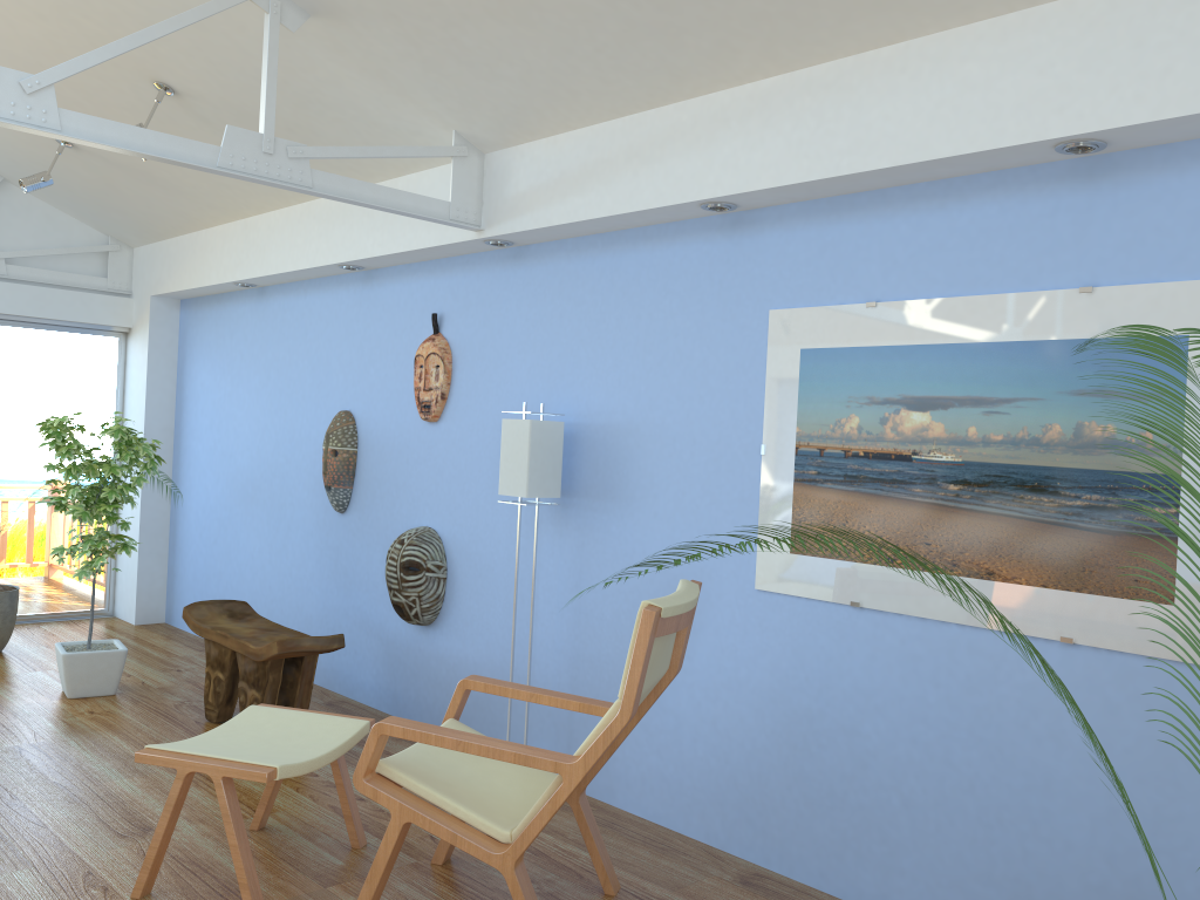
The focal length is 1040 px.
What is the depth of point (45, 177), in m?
5.61
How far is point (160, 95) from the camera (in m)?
4.61
